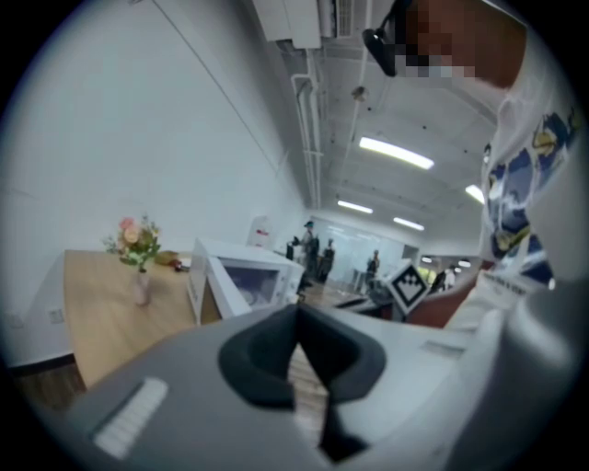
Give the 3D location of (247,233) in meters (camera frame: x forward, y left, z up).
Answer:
(2.172, 0.787, 0.037)

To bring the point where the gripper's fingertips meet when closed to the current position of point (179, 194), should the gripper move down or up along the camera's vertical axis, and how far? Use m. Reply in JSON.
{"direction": "up", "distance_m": 0.380}

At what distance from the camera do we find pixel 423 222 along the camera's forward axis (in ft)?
16.02

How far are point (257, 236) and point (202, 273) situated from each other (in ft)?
5.87

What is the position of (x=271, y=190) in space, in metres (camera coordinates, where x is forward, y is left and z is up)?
(2.565, 0.475, 0.856)

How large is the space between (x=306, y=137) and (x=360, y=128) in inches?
46.79

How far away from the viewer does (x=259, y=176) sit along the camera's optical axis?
2.05 metres

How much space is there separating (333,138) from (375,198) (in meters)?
2.94

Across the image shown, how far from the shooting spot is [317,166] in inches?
121.05

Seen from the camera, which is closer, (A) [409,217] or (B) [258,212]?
(B) [258,212]

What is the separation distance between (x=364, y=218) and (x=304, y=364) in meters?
6.11

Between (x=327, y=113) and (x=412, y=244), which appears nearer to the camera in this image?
(x=327, y=113)

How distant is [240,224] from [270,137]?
4.773 ft

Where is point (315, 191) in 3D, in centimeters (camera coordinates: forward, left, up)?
(478.4, -68.7, 155.8)

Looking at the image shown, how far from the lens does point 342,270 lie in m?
5.26

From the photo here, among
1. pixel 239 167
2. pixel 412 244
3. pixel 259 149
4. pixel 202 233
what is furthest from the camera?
pixel 412 244

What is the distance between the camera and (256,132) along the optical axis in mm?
1571

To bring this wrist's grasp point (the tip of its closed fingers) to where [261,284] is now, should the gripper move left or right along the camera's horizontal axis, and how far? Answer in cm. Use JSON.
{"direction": "left", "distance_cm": 17.8}

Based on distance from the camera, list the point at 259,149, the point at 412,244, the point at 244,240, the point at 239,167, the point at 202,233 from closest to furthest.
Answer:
the point at 202,233 → the point at 239,167 → the point at 259,149 → the point at 244,240 → the point at 412,244

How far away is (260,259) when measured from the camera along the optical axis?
540mm

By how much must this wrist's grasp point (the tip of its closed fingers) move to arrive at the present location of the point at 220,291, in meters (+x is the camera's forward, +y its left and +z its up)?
(0.115, 0.145, -0.048)

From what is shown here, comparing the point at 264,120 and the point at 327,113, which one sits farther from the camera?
the point at 327,113

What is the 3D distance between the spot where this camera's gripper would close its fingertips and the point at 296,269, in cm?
55.7

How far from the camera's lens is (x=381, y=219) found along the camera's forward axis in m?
5.59

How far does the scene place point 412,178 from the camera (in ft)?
10.96

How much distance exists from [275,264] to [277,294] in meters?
0.17

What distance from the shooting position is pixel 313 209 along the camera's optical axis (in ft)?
20.25
